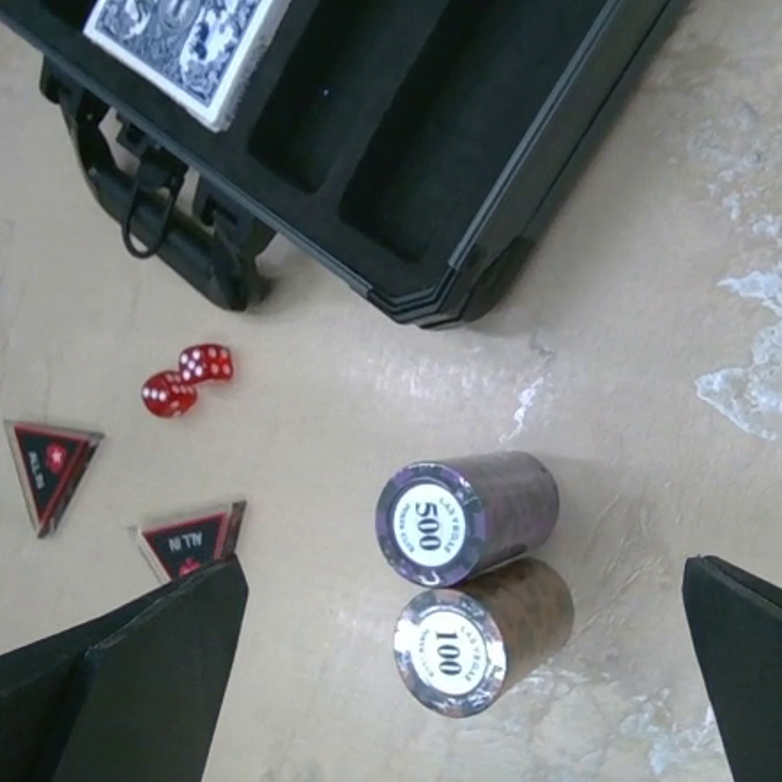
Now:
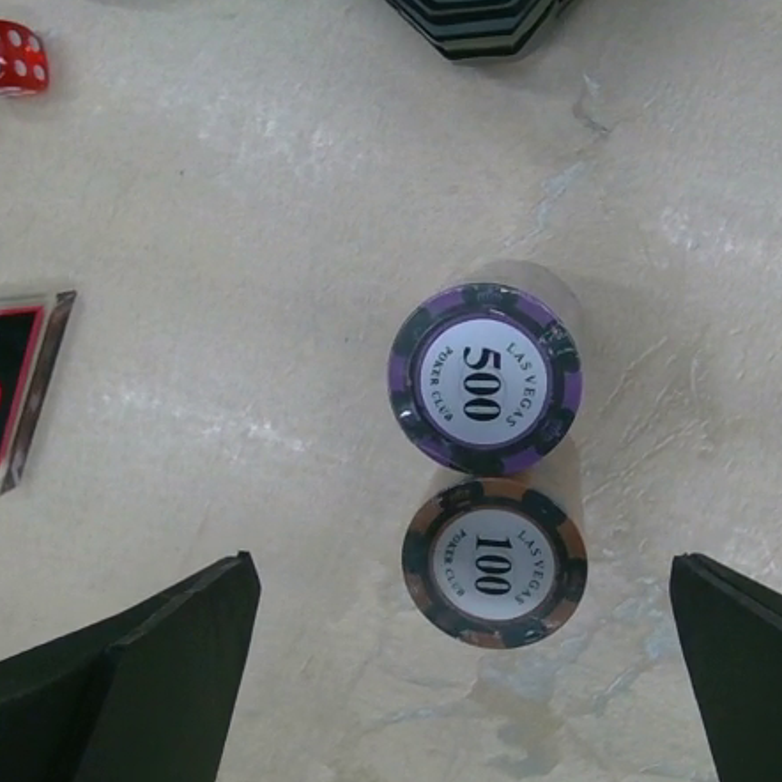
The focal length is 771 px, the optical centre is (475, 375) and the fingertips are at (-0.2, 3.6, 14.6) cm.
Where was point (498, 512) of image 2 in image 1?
[445, 613]
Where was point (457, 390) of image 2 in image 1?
[414, 531]
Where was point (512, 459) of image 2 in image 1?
[449, 574]
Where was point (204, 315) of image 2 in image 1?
[319, 510]
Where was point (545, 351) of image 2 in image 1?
[461, 500]
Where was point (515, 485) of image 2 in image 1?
[455, 593]
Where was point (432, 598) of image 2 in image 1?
[414, 680]
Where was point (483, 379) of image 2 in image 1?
[429, 522]
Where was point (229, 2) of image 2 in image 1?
[325, 312]
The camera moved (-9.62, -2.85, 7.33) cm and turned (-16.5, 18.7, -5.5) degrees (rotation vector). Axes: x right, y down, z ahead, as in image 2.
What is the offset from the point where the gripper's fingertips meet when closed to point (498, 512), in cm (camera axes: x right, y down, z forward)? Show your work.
In image 1: (445, 613)
Lens distortion: small
Corrected for the turn = (445, 613) rotated by (16.5, -18.7, 5.5) degrees = (173, 374)
Shift in x = 173 - 498 = -325 px
Pixels from centre = 173 - 475 = -302 px
Depth = (focal length * move right - pixels from centre * move ahead) / shift = (771 * (-9.62) - (-302) * 7.33) / (-325) = (-7417.02 - (-2213.66)) / (-325) = -5203.36 / (-325) = 16.0 cm
Right of the camera = (x - centre x) * depth / focal length = (498 - 475) * 16.0 / 771 = 0.5 cm
Down from the camera = (y - centre y) * depth / focal length = (512 - 375) * 16.0 / 771 = 2.8 cm
From the fingertips = (right, down, depth) - fingertips = (0.5, 2.8, 16.0) - (-0.2, 3.6, 14.6) = (0.7, -0.8, 1.4) cm
Between the fingers? no
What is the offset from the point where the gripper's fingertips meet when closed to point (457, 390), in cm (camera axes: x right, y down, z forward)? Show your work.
In image 1: (414, 531)
Lens distortion: small
Corrected for the turn = (414, 531) rotated by (16.5, -18.7, 5.5) degrees = (141, 289)
Shift in x = 141 - 457 = -316 px
Pixels from centre = 141 - 475 = -334 px
Depth = (focal length * move right - pixels from centre * move ahead) / shift = (771 * (-9.62) - (-334) * 7.33) / (-316) = (-7417.02 - (-2448.22)) / (-316) = -4968.8 / (-316) = 15.7 cm
Right of the camera = (x - centre x) * depth / focal length = (457 - 475) * 15.7 / 771 = -0.4 cm
Down from the camera = (y - centre y) * depth / focal length = (390 - 375) * 15.7 / 771 = 0.3 cm
From the fingertips = (right, down, depth) - fingertips = (-0.4, 0.3, 15.7) - (-0.2, 3.6, 14.6) = (-0.2, -3.3, 1.1) cm
Between the fingers? no
